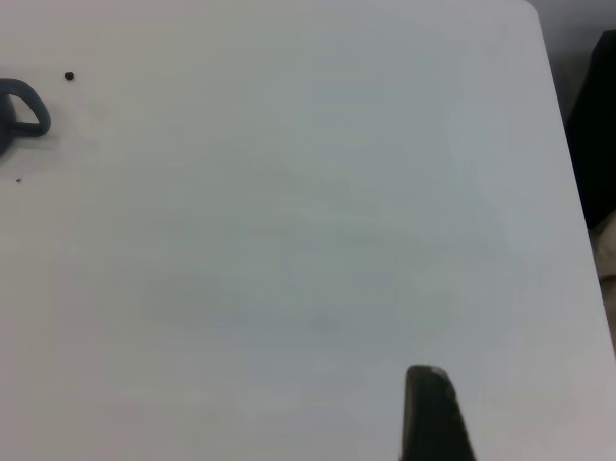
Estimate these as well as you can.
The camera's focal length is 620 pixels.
### For the log: distance between the surface at <280, 146> and the surface at <247, 180>? Answer in a sentence.
The Euclidean distance from the surface at <280, 146> to the surface at <247, 180> measures 5.1 cm.

### Please tell me the depth of the surface at <280, 146> as seen from the camera. Answer in a sentence.
The surface at <280, 146> lies at roughly 60.6 cm from the camera.

### I need to know which is nearer the camera, the surface at <426, 364> or the surface at <339, 21>. Answer in a sentence.
Of the surface at <426, 364> and the surface at <339, 21>, nearest the camera position is the surface at <426, 364>.

### Need depth of the surface at <220, 259> from the camera. Answer in a sentence.
The camera sees the surface at <220, 259> at a depth of 53.7 cm.

### Say whether the surface at <242, 318> is located less than 80 cm from the camera that shot this. Yes or no?
Yes.

### From the camera, how far is the surface at <488, 61>? Answer in a sentence.
The depth of the surface at <488, 61> is 69.2 cm.

